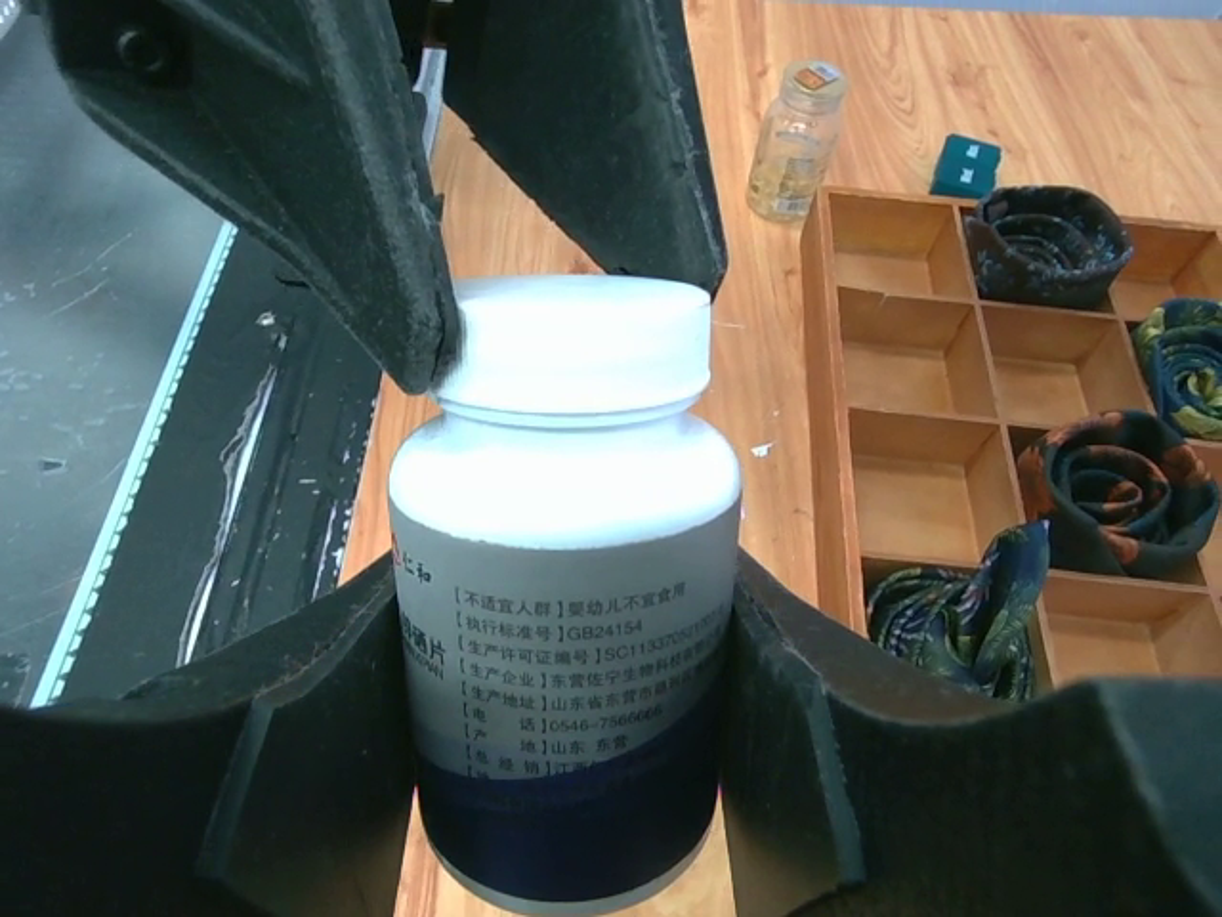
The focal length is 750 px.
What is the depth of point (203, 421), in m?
0.421
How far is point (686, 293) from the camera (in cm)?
9.4
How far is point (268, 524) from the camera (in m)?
0.393
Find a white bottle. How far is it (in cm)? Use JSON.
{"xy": [564, 554], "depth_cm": 8.5}
